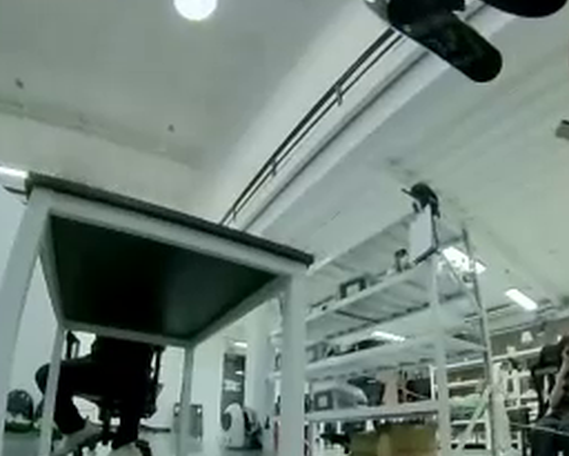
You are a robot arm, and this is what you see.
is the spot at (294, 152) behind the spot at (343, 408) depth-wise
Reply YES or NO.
YES
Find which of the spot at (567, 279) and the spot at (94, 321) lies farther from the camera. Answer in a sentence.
The spot at (567, 279) is further.
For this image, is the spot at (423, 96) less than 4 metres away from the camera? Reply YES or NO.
YES
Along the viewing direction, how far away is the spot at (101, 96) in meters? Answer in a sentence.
That's 6.1 metres.
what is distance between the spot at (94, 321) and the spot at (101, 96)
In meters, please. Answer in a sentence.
I'd say 6.1 metres.
